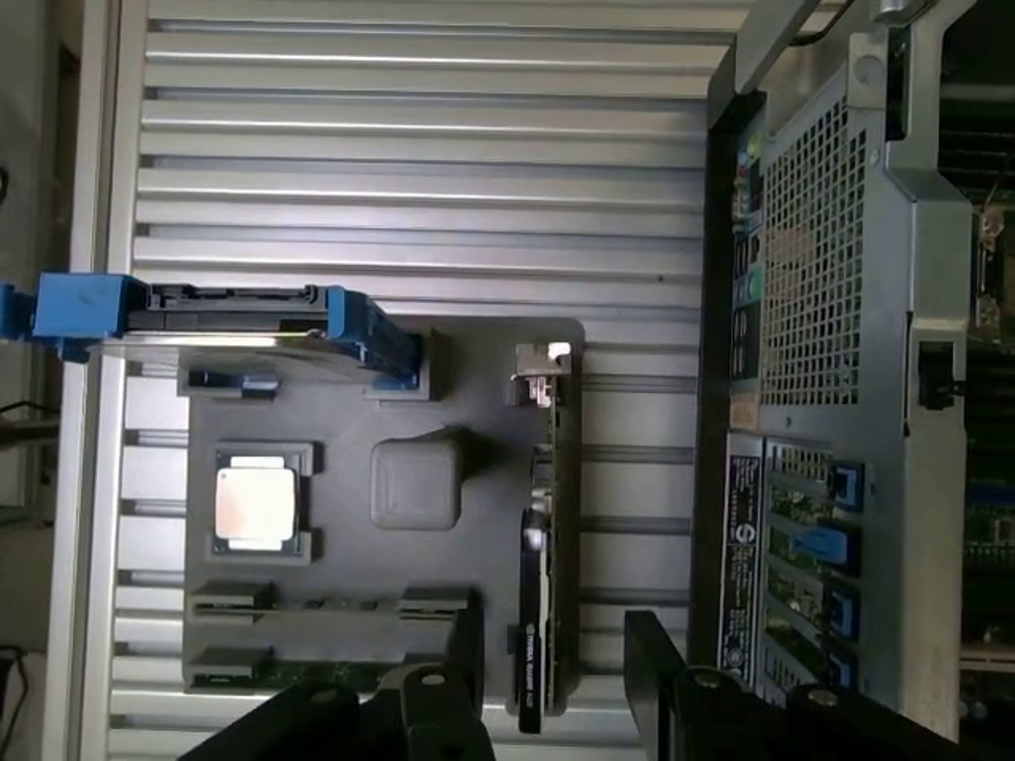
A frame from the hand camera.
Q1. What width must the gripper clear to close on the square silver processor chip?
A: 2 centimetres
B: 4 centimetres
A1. B

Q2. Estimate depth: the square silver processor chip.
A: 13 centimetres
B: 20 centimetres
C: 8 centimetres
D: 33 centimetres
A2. D

